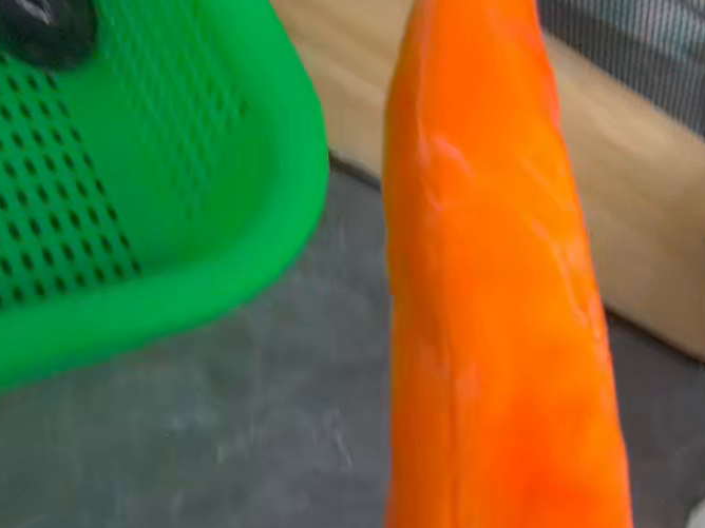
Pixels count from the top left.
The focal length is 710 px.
Operator: Pixel (545, 168) — depth?
Robot: 0.089m
Operator: Estimate the distance that separates pixel (496, 253) and pixel (545, 168).
Robot: 0.014m
Operator: Is it pixel (297, 177) or pixel (496, 253) that's closer to the camera?
Robot: pixel (496, 253)
Operator: What is the depth value of pixel (265, 61)?
Robot: 0.251m
Operator: Could you tell me how far apart pixel (265, 61) and pixel (297, 177) really are?
Robot: 0.040m
Operator: does pixel (462, 486) sit further than 0.1m away from the lens
Robot: no
